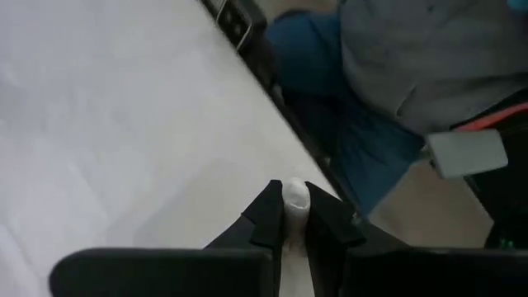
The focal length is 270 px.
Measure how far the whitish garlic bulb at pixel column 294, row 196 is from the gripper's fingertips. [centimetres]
~2.0 centimetres.
